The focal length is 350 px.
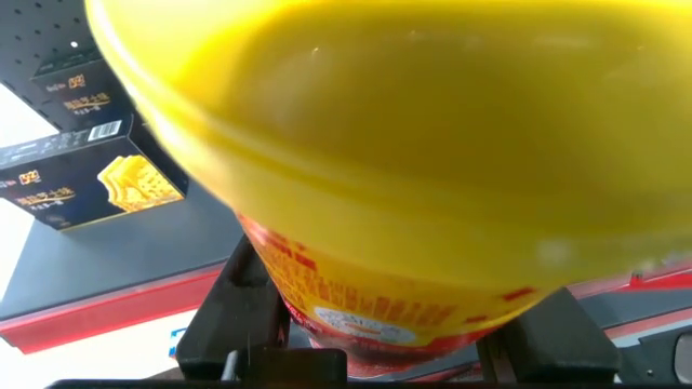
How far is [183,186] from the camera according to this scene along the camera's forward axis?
0.39 metres

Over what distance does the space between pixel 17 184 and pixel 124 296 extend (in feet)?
0.47

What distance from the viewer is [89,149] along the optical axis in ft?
1.04

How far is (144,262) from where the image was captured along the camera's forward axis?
13.90 inches

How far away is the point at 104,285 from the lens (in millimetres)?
344

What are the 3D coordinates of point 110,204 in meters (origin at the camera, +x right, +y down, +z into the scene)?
(-0.252, 0.008, 0.374)

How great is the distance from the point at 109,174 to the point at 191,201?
8.0cm

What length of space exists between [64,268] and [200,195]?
0.15 metres

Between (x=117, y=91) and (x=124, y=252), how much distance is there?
7.84 inches

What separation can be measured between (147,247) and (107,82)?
0.21 m

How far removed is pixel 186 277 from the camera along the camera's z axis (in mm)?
341

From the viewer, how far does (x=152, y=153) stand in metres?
0.34

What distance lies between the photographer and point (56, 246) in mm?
374

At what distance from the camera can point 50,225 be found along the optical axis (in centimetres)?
37.8

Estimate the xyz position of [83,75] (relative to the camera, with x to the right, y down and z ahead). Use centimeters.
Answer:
(-30.1, -13.9, 40.1)

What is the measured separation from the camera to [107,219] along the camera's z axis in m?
0.39

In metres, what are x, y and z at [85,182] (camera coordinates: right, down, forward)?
(-0.256, -0.014, 0.343)

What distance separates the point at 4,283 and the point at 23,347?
6.7 centimetres
